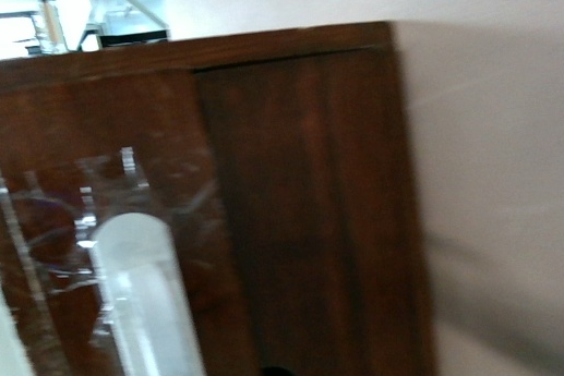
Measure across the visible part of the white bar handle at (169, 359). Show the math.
True span ≈ 3.1 cm
Edges: (123, 371), (199, 352)
Span in the image = √((199 − 123)² + (371 − 352)²) = 78 px
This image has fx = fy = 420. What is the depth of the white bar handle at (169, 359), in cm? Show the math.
Distance from the camera = focal length × true span / span in the image = 420 × 3.1 / 78 = 16.7 cm
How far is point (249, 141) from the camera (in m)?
0.192
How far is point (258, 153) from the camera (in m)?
0.194
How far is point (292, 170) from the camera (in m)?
0.203
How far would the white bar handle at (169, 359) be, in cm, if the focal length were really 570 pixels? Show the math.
Distance from the camera = focal length × true span / span in the image = 570 × 3.1 / 78 = 22.7 cm
